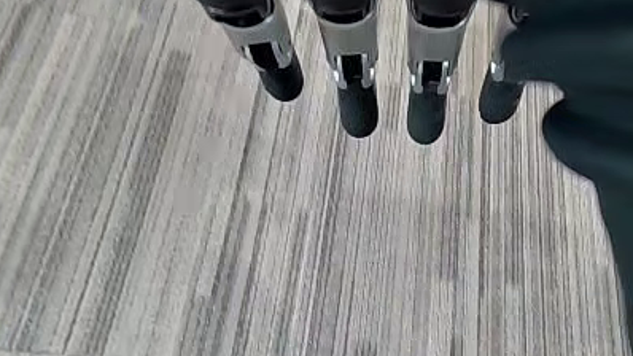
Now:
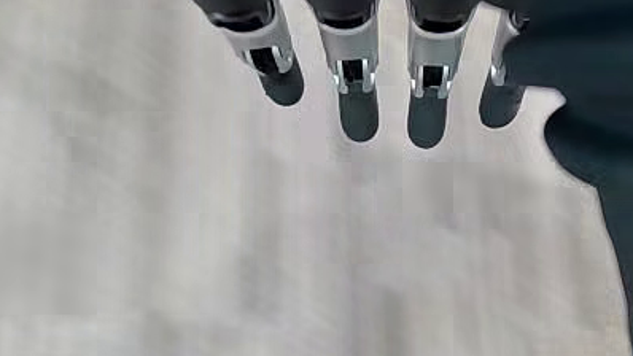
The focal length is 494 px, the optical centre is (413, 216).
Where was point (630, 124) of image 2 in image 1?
on the gripper
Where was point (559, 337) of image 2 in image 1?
out of view
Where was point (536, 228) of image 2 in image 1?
[545, 268]
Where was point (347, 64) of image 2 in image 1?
on the gripper
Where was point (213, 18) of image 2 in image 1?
on the gripper
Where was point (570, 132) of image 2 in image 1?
on the gripper
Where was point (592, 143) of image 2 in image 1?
on the gripper
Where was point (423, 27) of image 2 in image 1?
on the gripper
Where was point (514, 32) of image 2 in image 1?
on the gripper
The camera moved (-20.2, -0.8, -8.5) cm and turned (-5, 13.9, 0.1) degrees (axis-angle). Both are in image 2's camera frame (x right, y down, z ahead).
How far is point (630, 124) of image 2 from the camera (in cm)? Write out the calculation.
Same point in image 1: it moves with the camera, so can't triangulate
Depth by eye ≈ 6.3 cm
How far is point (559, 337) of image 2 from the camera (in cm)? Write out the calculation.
Same point in image 1: out of view, so can't triangulate
Depth by eye ≈ 82.3 cm
